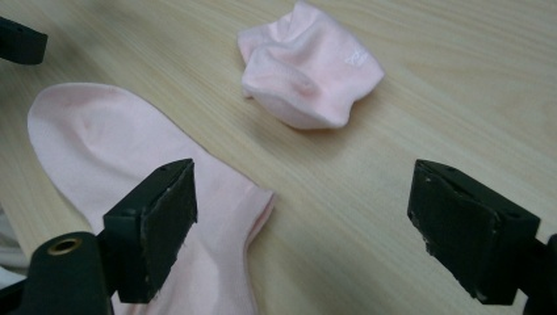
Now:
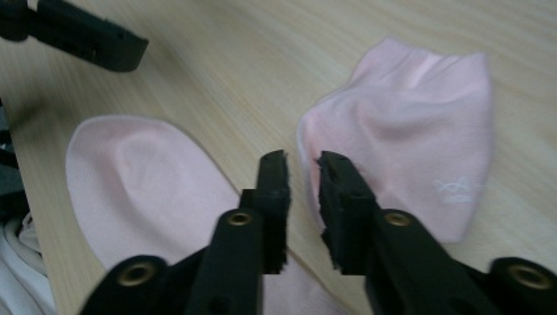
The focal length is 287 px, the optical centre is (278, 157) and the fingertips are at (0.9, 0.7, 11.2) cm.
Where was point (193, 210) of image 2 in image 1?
[148, 150]
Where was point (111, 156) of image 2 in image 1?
[70, 121]
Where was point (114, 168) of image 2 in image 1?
[75, 131]
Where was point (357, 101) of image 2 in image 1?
[268, 49]
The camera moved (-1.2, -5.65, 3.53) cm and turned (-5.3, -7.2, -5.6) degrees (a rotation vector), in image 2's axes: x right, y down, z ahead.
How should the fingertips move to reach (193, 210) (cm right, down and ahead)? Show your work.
Same point in image 1: (148, 150)
Lens distortion: small
With the camera's turn undone = (148, 150) rotated by (5.3, 7.2, 5.6) degrees = (191, 114)
Shift in y = 114 - 210 = -96 px
Pixels from centre = 114 - 157 = -43 px
Depth = (focal length · move down - pixels from centre · move ahead) / shift = (287 · (-5.65) - (-43) · 3.53) / (-96) = (-1621.55 - (-151.79)) / (-96) = -1469.76 / (-96) = 15.3 cm
Right of the camera = (x - centre x) · depth / focal length = (193 - 278) · 15.3 / 287 = -4.5 cm
Down from the camera = (y - centre y) · depth / focal length = (210 - 157) · 15.3 / 287 = 2.8 cm
Offset = (right, down, depth) - fingertips = (-4.5, 2.8, 15.3) - (0.9, 0.7, 11.2) = (-5.4, 2.1, 4.1) cm
Would closing now pinch that exact spot? no
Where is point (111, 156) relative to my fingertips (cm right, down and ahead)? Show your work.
Same point in image 1: (70, 121)
Lens distortion: small
With the camera's turn undone = (70, 121) rotated by (5.3, 7.2, 5.6) degrees = (123, 80)
Shift in y = 80 - 156 = -76 px
Pixels from centre = 80 - 157 = -77 px
Depth = (focal length · move down - pixels from centre · move ahead) / shift = (287 · (-5.65) - (-77) · 3.53) / (-76) = (-1621.55 - (-271.81)) / (-76) = -1349.74 / (-76) = 17.8 cm
Right of the camera ≈ -10.5 cm
Down from the camera ≈ 0.0 cm
Offset = (right, down, depth) - fingertips = (-10.5, 0.0, 17.8) - (0.9, 0.7, 11.2) = (-11.4, -0.7, 6.6) cm
Would closing now pinch that exact spot? no
